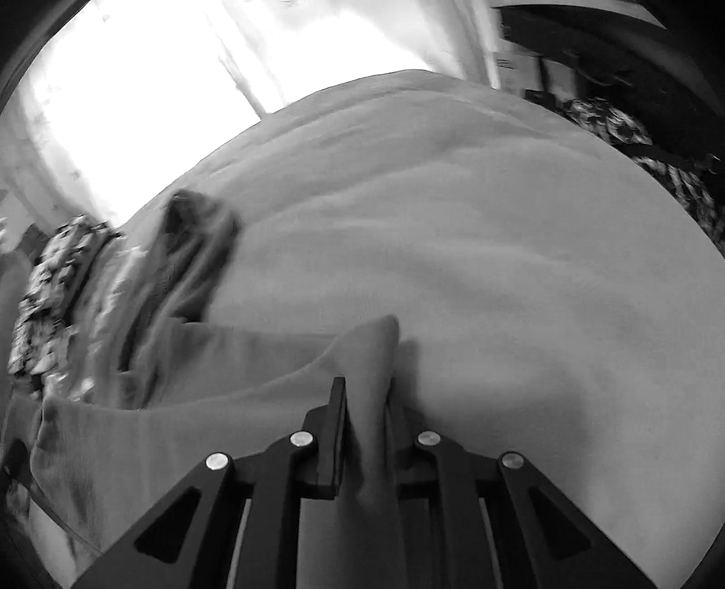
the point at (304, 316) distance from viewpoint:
18.7 cm
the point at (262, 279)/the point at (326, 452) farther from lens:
the point at (262, 279)
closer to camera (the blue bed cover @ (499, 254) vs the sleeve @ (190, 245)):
the blue bed cover
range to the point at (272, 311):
20.0 cm
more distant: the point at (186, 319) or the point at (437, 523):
the point at (186, 319)
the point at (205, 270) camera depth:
23.8 cm
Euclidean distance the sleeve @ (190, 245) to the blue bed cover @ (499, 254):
33.0 cm
